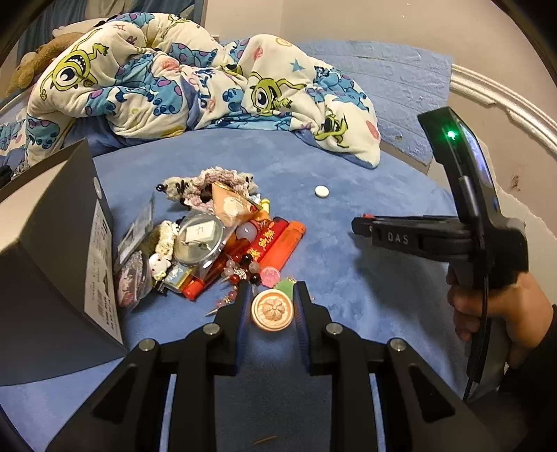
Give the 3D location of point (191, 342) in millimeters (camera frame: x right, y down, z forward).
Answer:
(-29, 40, 66)

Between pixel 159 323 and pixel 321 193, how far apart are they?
250 mm

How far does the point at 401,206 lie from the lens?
0.951ft

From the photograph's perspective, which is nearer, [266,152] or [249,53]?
[266,152]

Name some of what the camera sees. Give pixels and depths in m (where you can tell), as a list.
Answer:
- dark shoebox [52,243]
- blue bedspread [348,278]: 0.190 m
- round carved wooden disc [272,310]: 0.117 m
- white round tablet [321,191]: 0.290 m

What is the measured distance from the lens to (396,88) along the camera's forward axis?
0.507m

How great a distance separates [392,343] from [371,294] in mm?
124

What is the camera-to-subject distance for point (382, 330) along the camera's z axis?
150 mm

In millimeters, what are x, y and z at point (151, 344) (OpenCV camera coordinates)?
(-46, 42, 63)

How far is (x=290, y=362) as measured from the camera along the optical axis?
0.133 metres

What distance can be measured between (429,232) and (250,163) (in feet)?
1.079

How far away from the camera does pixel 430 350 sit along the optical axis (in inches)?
5.09

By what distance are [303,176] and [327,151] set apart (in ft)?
0.484

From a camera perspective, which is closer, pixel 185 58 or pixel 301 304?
pixel 301 304

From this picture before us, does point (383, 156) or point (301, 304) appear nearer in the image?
point (301, 304)

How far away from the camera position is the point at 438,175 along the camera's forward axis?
0.490m

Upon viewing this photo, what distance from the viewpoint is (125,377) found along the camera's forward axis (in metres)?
0.045

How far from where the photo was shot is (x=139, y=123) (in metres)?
0.456
